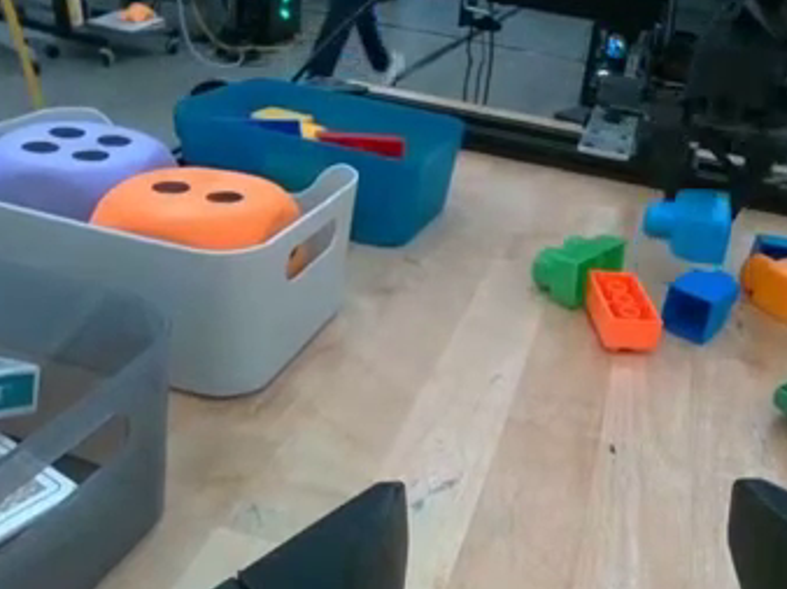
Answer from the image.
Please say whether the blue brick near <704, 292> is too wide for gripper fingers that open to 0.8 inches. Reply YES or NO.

YES

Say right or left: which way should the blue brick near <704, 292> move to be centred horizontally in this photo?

left

